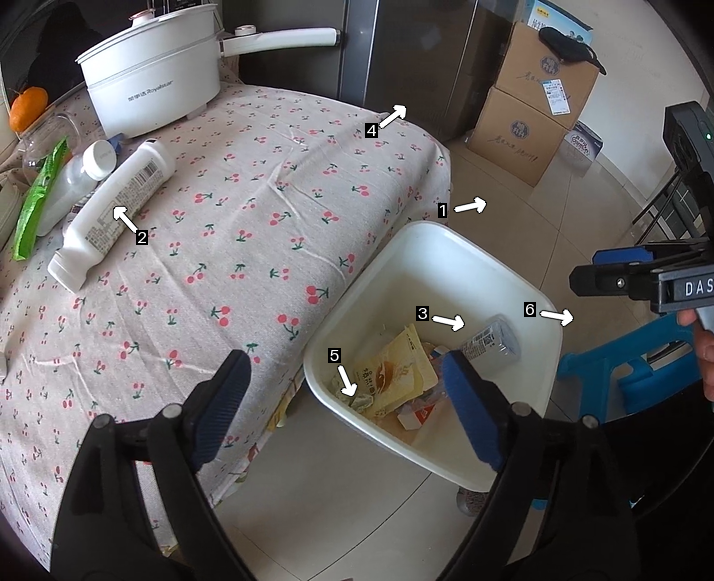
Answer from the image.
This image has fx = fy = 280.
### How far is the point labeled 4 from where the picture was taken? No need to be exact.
54 centimetres

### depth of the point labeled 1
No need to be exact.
75 centimetres

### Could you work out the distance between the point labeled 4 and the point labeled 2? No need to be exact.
60 centimetres

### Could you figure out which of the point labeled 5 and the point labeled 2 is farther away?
the point labeled 5

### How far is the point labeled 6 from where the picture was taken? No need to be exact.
56 centimetres

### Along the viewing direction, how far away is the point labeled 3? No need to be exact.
37 centimetres

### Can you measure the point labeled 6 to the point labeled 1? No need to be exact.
43 centimetres

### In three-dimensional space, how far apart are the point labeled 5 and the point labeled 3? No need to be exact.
19 centimetres

